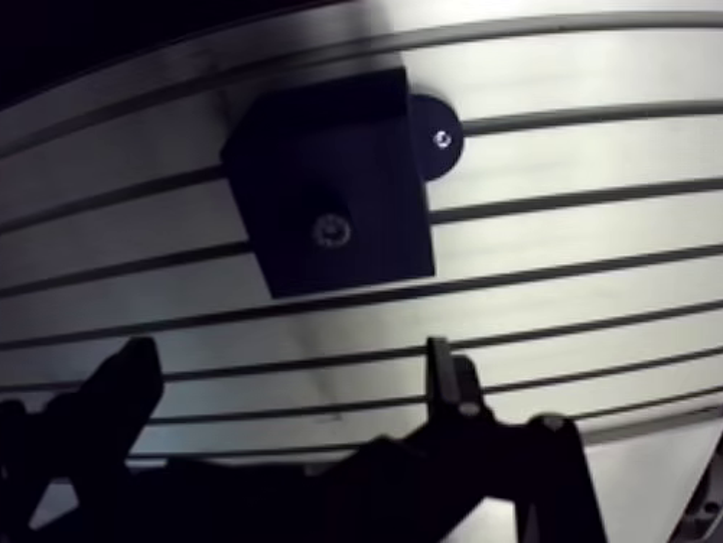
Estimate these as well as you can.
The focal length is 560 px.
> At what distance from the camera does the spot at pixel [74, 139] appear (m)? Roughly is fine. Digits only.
0.28
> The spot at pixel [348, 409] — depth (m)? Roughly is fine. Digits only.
0.40
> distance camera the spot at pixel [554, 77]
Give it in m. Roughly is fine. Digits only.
0.25
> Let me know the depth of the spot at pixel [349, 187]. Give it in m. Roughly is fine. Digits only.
0.21
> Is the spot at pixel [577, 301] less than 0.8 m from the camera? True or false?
True
